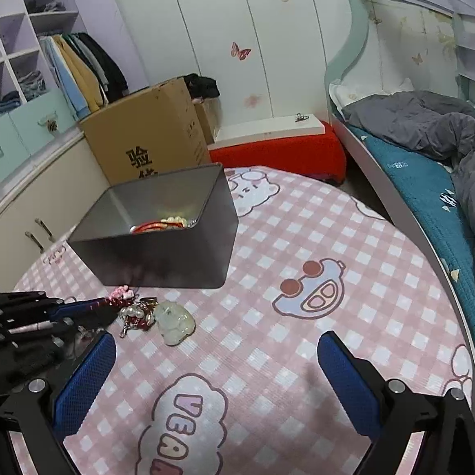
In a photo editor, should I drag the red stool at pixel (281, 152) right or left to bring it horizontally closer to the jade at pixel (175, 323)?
left
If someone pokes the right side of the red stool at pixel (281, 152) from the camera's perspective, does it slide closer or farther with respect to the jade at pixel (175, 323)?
closer
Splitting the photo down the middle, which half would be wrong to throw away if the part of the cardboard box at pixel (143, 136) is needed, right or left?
left
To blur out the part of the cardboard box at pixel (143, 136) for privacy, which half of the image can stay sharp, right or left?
right
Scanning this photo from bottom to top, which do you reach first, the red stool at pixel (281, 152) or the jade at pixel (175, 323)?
the jade
